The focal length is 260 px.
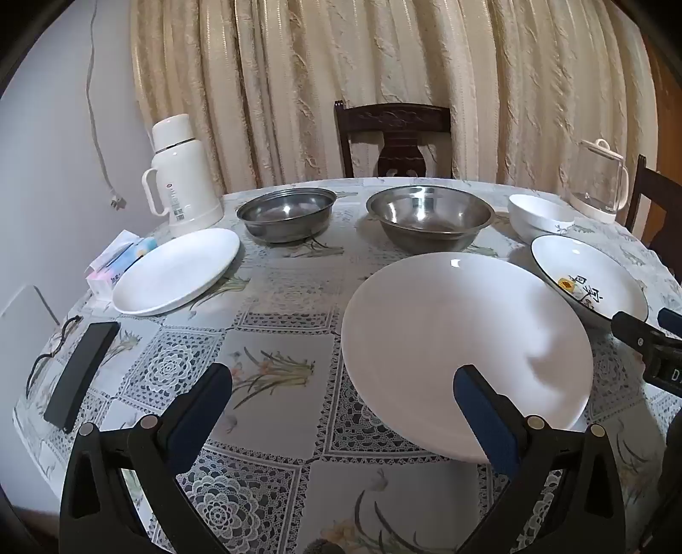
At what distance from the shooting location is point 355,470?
12.6cm

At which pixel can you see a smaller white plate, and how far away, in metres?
[174,270], 0.338 metres

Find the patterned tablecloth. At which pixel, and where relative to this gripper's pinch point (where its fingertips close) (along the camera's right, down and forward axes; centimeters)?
(277, 353), offset (-5.2, 1.9, 7.5)

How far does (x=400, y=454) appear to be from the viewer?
0.131 m

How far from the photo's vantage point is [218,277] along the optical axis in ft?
0.922

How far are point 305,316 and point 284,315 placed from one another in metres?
0.021

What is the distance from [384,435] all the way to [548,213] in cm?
41.2

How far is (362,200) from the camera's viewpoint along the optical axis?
18.87 inches

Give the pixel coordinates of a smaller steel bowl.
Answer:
[285,212]

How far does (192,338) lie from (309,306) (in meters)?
0.123

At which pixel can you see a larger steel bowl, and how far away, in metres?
(431,217), 0.345 metres

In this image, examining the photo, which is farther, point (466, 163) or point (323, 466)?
point (466, 163)

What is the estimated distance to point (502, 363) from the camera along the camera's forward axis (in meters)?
0.168

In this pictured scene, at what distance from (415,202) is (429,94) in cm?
61.3

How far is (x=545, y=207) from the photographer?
31.6 cm

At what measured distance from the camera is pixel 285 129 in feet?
2.289

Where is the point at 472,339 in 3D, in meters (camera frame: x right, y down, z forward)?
(0.106, 0.042, 0.192)

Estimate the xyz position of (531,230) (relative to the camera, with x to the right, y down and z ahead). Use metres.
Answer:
(0.256, -0.078, 0.280)

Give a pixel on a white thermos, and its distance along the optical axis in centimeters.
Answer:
(179, 170), 38.1 centimeters

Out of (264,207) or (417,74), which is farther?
(417,74)

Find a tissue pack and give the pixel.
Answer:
(114, 264)

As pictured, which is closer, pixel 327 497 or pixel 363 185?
pixel 327 497

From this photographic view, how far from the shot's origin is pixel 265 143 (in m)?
0.744
